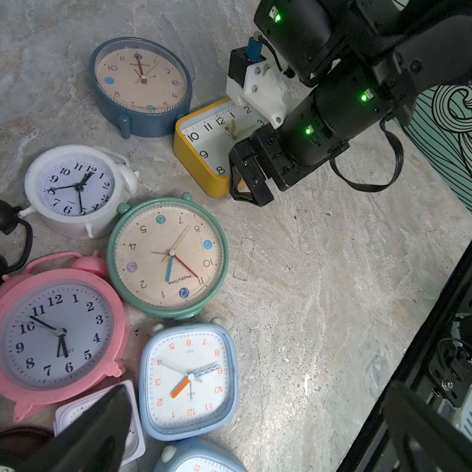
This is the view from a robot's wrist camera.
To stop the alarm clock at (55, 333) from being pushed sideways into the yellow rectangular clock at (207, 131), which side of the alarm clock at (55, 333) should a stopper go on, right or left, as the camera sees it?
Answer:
Right
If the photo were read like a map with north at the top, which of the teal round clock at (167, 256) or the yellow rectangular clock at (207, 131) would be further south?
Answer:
The teal round clock
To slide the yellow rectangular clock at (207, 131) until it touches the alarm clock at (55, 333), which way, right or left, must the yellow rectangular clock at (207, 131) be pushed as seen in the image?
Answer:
Left
